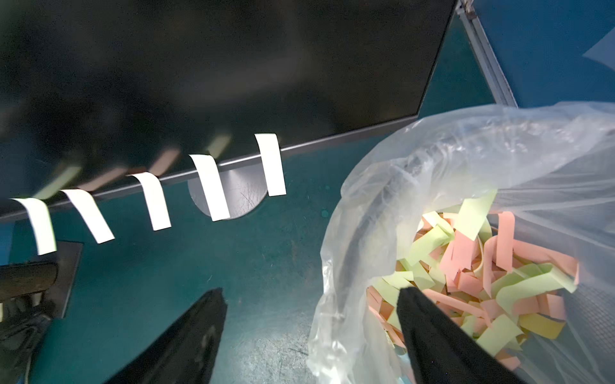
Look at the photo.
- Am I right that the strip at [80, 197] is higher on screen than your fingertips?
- Yes.
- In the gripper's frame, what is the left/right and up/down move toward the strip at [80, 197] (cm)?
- It's 27.7 cm left and 4.4 cm down in the gripper's frame.
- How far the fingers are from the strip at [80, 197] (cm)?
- 32.3 cm, roughly.
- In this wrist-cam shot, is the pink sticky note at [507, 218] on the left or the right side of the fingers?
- That's right.
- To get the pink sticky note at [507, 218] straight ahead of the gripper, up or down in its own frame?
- Go down.
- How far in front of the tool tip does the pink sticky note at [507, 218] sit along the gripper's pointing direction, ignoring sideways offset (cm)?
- Approximately 14.1 cm.
